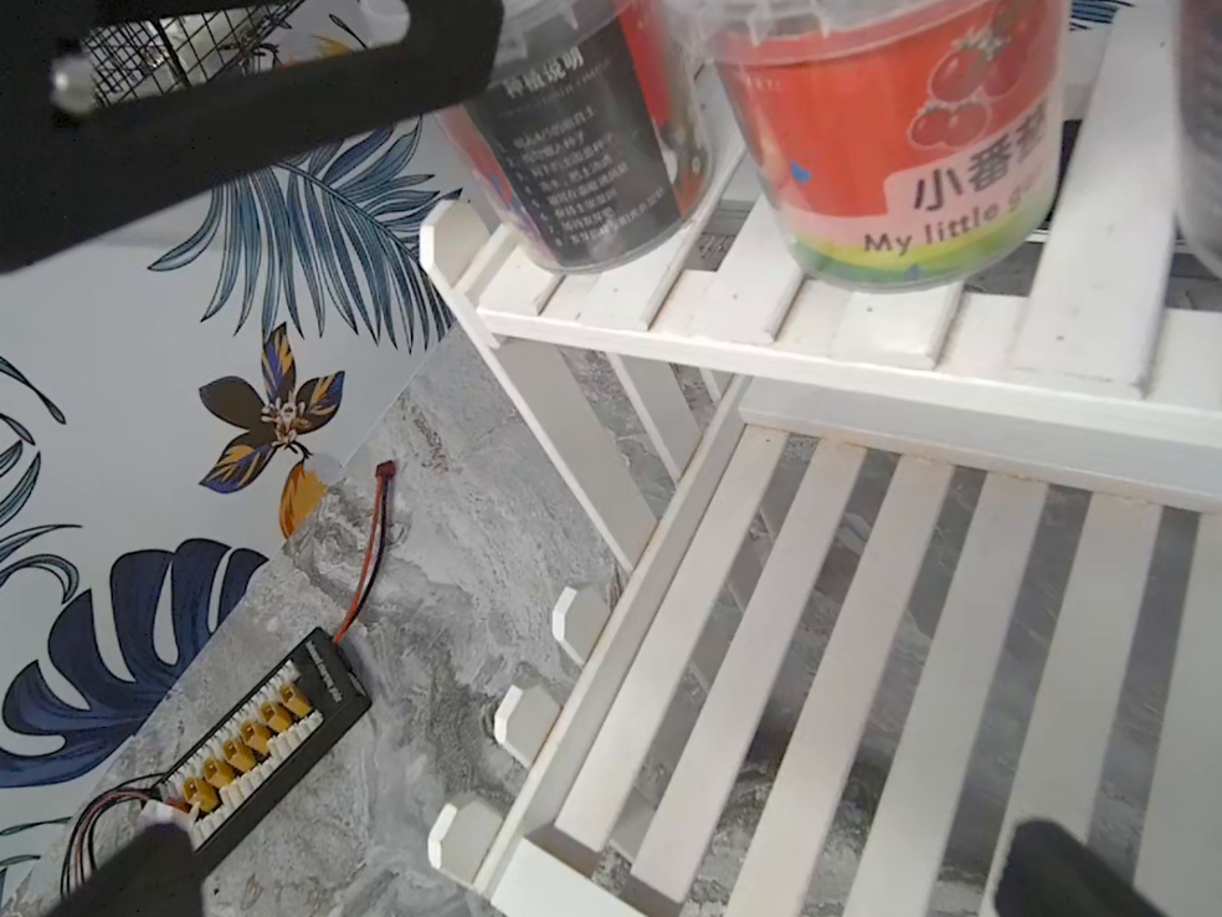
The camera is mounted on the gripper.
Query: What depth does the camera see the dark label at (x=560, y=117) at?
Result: 0.171 m.
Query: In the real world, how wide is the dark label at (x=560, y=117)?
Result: 0.035 m.
